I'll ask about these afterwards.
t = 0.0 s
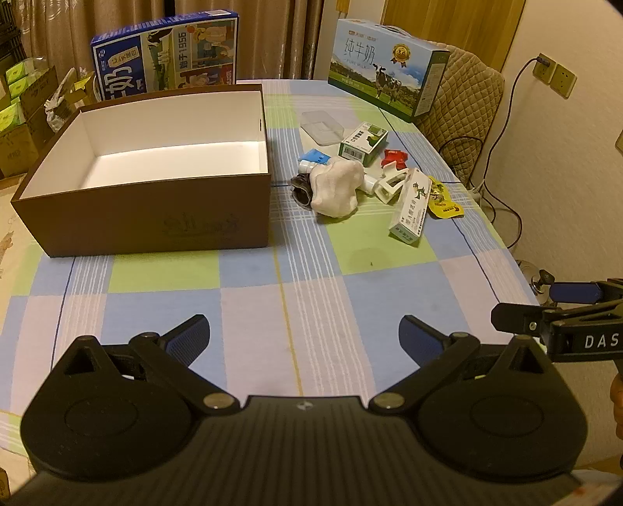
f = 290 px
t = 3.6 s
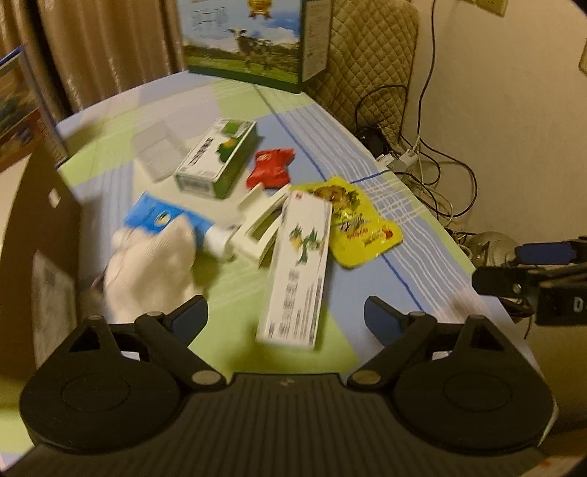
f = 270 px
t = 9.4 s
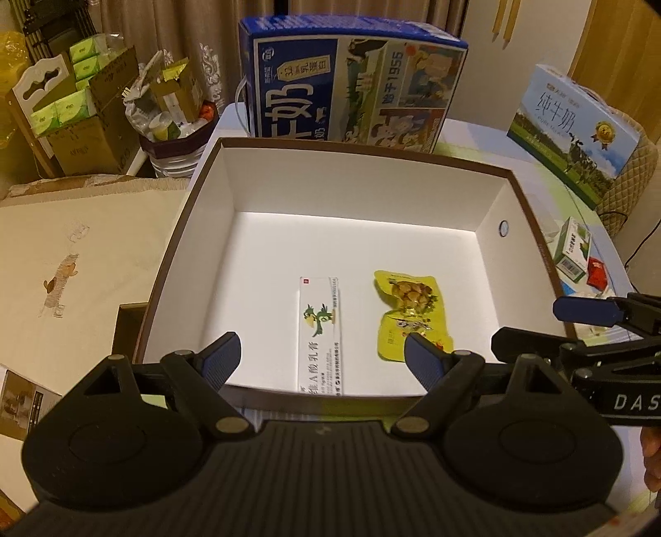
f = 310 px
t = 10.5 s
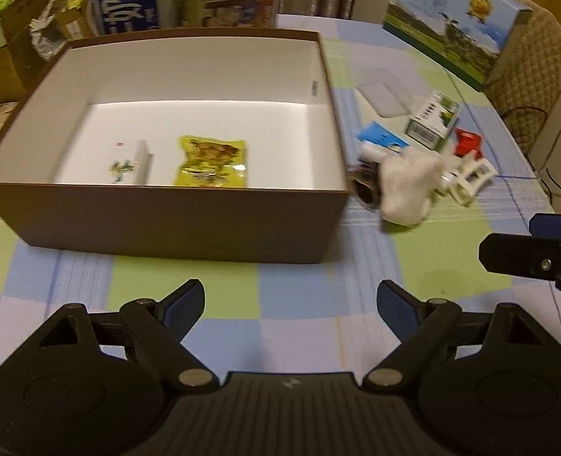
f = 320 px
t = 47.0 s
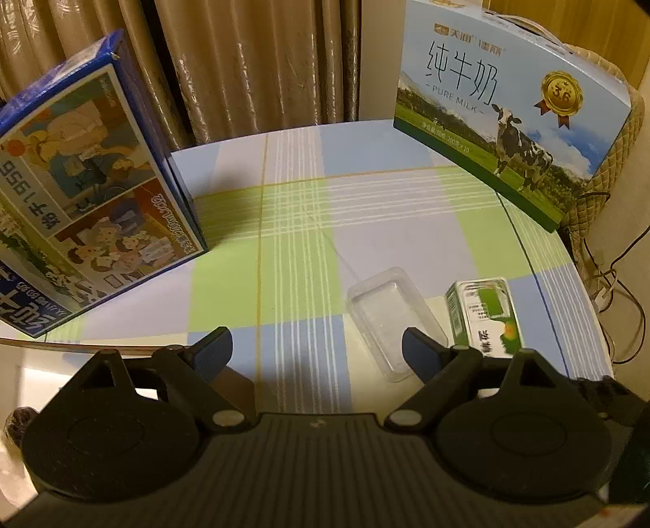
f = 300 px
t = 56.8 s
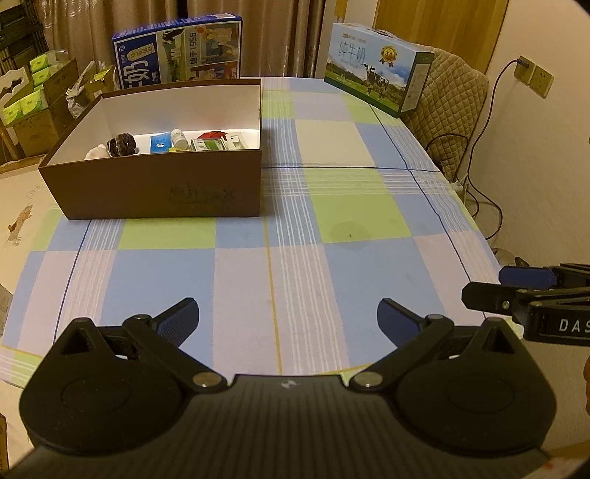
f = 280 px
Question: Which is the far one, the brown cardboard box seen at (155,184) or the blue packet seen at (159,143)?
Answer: The blue packet

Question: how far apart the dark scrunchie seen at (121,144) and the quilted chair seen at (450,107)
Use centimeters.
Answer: Approx. 101.5 cm

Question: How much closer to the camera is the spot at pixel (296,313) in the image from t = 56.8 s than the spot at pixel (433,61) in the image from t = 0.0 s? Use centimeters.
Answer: 19.9 cm

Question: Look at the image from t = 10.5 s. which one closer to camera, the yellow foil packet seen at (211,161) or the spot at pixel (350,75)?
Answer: The yellow foil packet seen at (211,161)

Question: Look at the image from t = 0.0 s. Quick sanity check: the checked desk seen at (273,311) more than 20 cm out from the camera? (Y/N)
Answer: Y

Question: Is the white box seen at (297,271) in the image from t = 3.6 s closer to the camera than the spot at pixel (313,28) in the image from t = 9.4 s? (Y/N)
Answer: Y

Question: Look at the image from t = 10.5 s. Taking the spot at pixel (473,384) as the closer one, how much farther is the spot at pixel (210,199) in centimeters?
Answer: Approx. 16.7 cm

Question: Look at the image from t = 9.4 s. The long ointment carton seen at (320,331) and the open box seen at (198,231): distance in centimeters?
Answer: Approx. 14.7 cm

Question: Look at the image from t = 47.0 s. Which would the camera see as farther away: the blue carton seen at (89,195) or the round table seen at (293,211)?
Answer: The round table

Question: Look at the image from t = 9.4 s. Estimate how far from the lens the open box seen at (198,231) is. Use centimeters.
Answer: Approx. 27.2 cm

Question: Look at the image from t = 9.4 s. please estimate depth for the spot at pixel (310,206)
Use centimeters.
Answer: Approx. 38.0 cm

